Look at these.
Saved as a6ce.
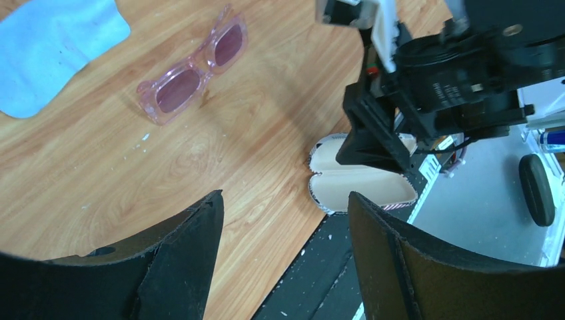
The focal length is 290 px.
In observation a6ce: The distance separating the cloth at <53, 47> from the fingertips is 0.243 m.
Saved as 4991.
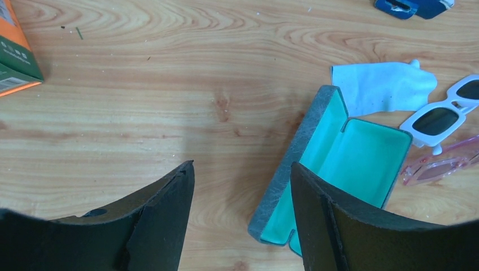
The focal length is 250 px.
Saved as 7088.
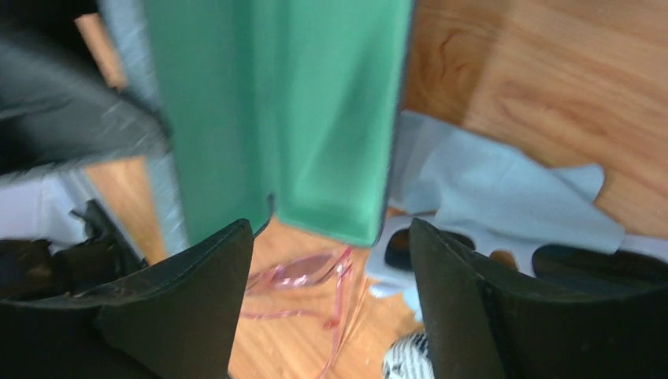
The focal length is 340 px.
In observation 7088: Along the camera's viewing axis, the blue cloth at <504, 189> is 0.169 m out.
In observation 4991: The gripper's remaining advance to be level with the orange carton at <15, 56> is 0.098 m.
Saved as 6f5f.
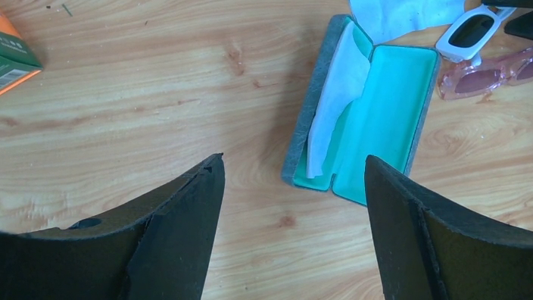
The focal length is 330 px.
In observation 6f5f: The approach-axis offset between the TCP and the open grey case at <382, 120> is 0.122 m.
